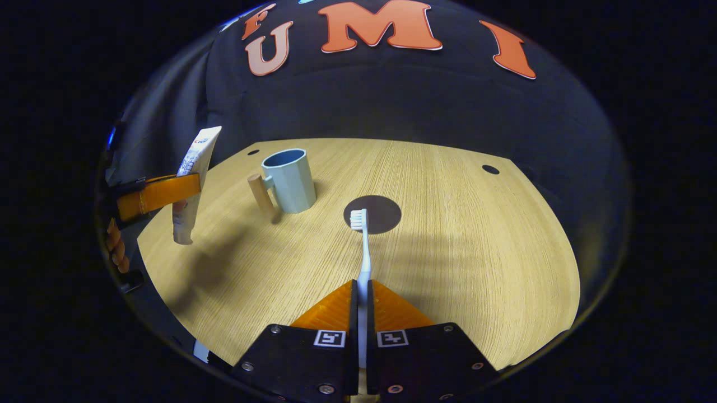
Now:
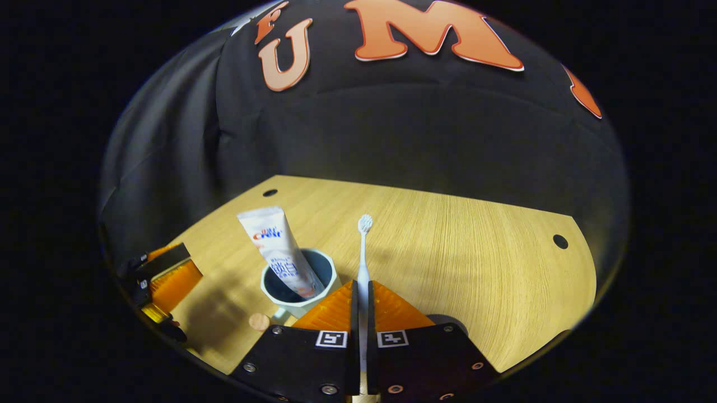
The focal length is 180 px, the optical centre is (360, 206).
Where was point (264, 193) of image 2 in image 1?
[248, 153]
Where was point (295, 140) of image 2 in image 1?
[274, 111]
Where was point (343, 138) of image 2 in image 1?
[311, 106]
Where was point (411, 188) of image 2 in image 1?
[363, 139]
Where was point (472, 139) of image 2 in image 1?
[403, 99]
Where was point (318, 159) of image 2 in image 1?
[292, 124]
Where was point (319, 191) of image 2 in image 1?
[293, 146]
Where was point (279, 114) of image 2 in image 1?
[262, 92]
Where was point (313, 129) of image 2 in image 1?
[289, 101]
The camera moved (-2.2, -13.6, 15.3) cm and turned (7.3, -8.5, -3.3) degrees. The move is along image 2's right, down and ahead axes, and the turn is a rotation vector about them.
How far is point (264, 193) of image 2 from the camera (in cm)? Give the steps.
In image 1: (248, 153)
Lens distortion: too large to triangulate
Depth by eye: about 53.5 cm
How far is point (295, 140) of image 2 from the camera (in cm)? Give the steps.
In image 1: (274, 111)
Lens distortion: too large to triangulate
Depth by eye: about 53.3 cm
